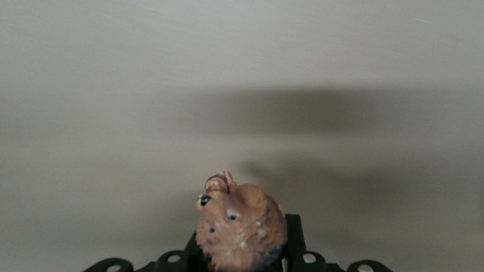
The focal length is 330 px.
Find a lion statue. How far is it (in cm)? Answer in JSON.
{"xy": [241, 232], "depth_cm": 11.1}
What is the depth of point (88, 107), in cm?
20.9
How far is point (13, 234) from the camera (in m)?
0.226
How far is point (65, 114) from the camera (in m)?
0.210
